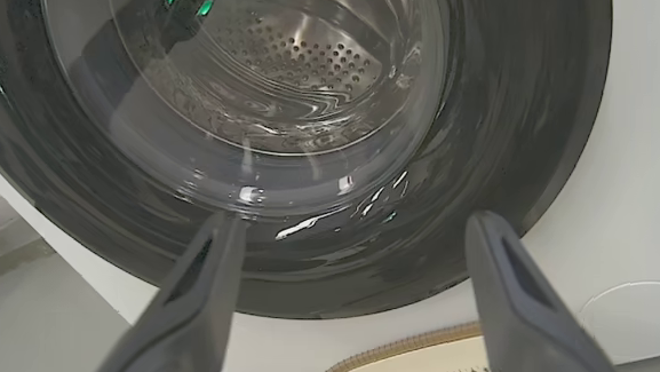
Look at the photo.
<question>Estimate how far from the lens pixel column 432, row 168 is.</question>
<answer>Roughly 40.3 cm</answer>
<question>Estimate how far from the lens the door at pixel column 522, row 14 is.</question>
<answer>Roughly 32.3 cm</answer>
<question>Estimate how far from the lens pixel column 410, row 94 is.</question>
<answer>Roughly 41.0 cm</answer>
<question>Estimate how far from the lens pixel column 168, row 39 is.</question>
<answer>Roughly 43.0 cm</answer>
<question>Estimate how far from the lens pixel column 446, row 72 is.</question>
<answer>Roughly 37.9 cm</answer>
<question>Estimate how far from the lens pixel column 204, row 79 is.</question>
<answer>Roughly 44.9 cm</answer>
